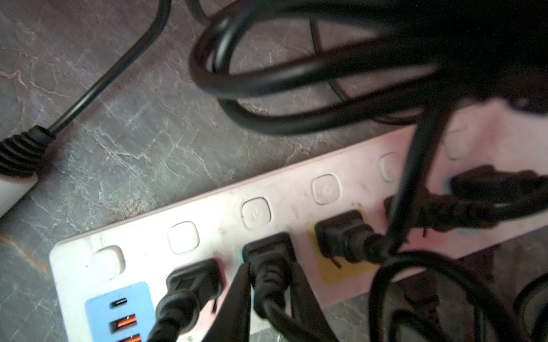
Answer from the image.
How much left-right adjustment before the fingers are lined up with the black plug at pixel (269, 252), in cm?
0.1 cm to the left

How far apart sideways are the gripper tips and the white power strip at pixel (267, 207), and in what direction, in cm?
0.3 cm to the left

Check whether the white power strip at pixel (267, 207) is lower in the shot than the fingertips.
no

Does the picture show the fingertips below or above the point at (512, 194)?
below

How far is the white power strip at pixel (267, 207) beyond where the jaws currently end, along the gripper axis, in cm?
2.6 cm

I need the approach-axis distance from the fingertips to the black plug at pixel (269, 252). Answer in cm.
0.5 cm

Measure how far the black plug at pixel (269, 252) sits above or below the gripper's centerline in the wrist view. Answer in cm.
1.0 cm up

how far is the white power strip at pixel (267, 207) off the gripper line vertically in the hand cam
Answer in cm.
2.0 cm up

